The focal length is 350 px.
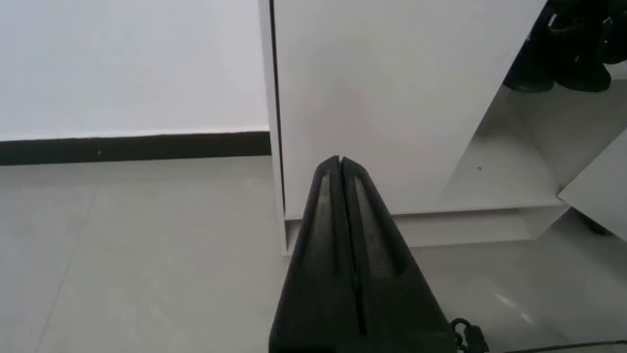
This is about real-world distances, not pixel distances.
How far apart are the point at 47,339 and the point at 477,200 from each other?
0.681 metres

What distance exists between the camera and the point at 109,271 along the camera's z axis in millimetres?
576

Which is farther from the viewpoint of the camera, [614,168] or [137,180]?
[137,180]

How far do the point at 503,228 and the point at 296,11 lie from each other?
57.5 centimetres

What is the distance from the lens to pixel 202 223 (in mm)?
634

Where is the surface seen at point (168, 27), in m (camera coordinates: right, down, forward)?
(-0.218, -0.223, 0.524)

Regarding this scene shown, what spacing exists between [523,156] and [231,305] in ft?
1.765

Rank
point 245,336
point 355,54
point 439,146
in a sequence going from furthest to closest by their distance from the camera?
point 245,336 > point 439,146 > point 355,54

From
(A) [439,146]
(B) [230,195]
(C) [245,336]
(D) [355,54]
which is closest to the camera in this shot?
(D) [355,54]

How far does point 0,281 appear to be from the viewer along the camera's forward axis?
1.832 feet

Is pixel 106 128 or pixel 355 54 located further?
pixel 106 128

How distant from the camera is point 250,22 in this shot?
529 millimetres

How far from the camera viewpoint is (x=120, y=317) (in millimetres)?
534

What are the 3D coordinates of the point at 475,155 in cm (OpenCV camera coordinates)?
(26.9, -3.5, 58.3)

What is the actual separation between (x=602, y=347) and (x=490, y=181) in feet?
1.055

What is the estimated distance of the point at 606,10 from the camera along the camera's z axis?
30.5 centimetres

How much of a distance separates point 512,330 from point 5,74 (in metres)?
0.906

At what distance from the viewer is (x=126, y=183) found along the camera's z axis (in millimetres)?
672

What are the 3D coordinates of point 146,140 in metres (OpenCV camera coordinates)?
(-0.319, -0.069, 0.666)

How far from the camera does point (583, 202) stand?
20.26 inches

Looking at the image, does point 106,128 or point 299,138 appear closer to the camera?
point 299,138

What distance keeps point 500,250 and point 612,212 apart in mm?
188

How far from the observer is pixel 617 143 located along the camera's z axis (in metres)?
0.447
